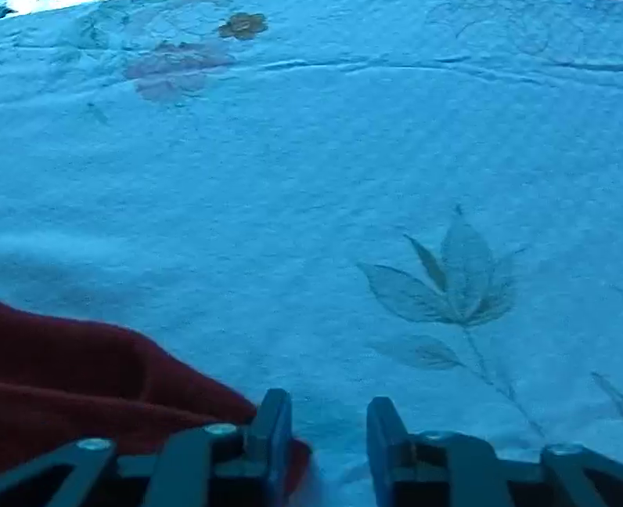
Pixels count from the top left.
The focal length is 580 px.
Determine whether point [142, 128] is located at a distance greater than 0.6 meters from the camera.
no

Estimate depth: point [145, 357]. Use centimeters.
Point [145, 357] sits about 16.8 centimeters away.

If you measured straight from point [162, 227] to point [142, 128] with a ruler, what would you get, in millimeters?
About 67 millimeters.

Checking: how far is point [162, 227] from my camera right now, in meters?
Estimated at 0.226 meters.

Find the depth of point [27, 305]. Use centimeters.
That's 20.4 centimeters.

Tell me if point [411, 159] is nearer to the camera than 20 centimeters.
no

